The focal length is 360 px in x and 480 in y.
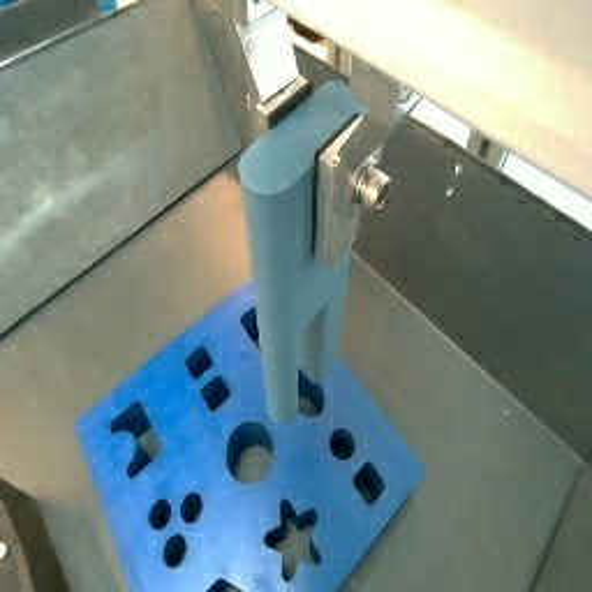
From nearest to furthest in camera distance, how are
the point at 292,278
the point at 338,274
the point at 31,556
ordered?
the point at 292,278 < the point at 338,274 < the point at 31,556

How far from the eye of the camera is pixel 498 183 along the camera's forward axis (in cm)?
34.4

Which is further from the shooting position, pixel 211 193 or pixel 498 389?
pixel 211 193

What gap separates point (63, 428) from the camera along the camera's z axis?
0.385 meters

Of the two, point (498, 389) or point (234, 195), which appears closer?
point (498, 389)

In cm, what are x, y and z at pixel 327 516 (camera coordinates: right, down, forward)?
(3.1, 13.7, 29.6)

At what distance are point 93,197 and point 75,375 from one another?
178mm

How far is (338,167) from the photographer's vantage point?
114mm

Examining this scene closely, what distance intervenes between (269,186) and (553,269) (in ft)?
1.082

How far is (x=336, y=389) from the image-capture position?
0.348 meters

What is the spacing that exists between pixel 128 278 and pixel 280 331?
379 millimetres

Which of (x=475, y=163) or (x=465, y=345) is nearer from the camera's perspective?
(x=475, y=163)

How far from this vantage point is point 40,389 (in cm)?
40.6

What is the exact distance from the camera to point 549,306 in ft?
1.123

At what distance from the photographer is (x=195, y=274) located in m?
0.480

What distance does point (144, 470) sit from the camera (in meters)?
0.315

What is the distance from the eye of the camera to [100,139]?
0.467m

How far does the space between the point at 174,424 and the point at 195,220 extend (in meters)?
0.259

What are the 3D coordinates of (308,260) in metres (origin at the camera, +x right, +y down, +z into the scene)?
(0.008, -0.011, 0.148)

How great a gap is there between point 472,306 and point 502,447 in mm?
114

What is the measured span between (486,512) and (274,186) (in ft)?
1.144

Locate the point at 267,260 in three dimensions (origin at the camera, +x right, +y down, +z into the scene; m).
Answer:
(-0.008, -0.010, 0.135)

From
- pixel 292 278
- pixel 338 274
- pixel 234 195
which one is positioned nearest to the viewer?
pixel 292 278
